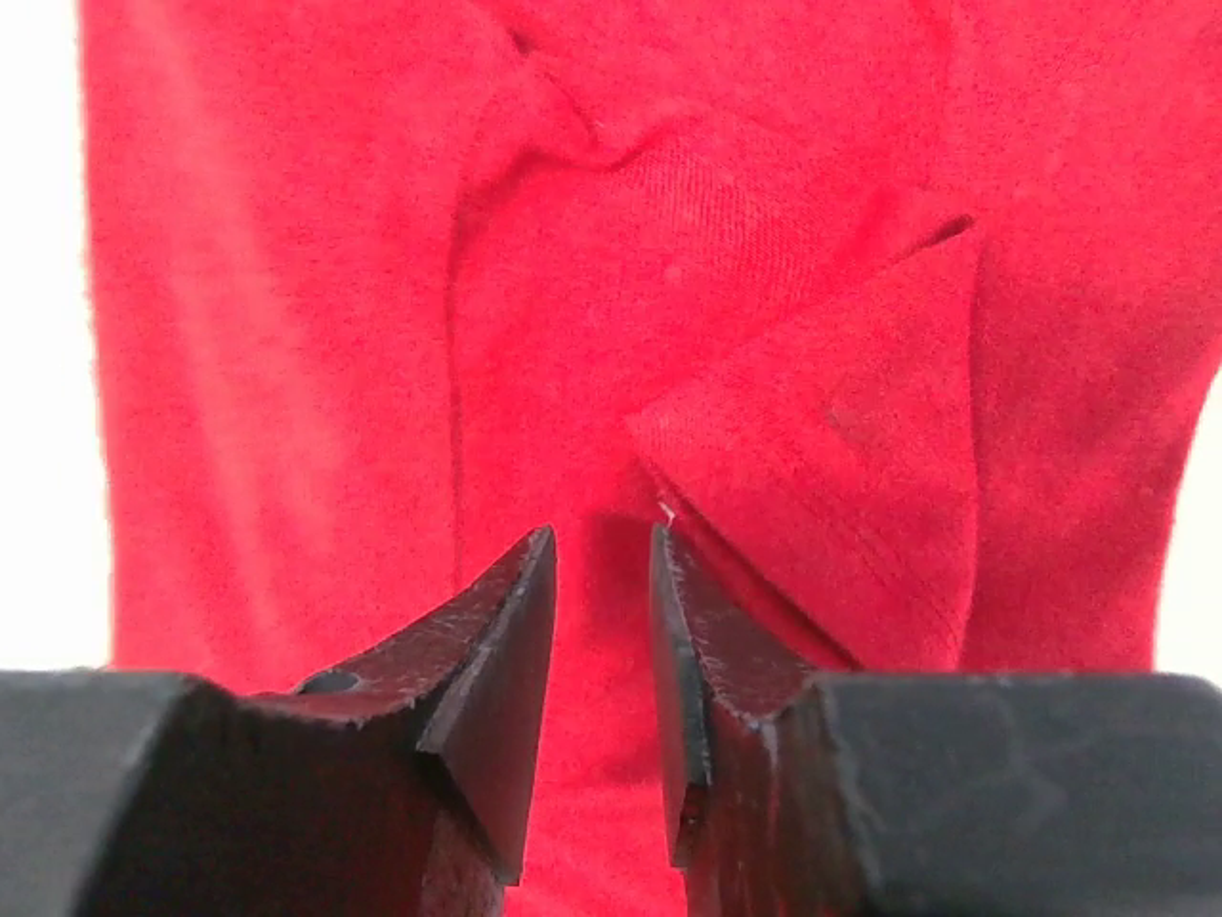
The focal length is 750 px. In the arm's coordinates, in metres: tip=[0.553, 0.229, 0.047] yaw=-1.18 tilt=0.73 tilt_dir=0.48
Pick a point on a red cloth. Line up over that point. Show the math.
Red cloth: pixel (287, 344)
Spot straight below the gripper: (607, 531)
Gap right in the picture ~ -0.065 m
Gap up in the picture ~ 0.040 m
Picture right, in the arm's axes = (cos(yaw), sin(yaw)) = (cos(-1.18), sin(-1.18)) = (0.381, -0.925)
Picture up, in the arm's axes = (-sin(yaw), cos(yaw)) = (0.925, 0.381)
Move = gap right * picture right + gap up * picture up = -0.065 * (0.381, -0.925) + 0.040 * (0.925, 0.381) = (0.012, 0.075) m
Goal = tip + move = (0.553, 0.229) + (0.012, 0.075) = (0.565, 0.304) m
Length of the move = sqrt(0.012**2 + 0.075**2) = 0.076 m
Lined up already (within 0.02 m)? 0.076 >= 0.02, so no
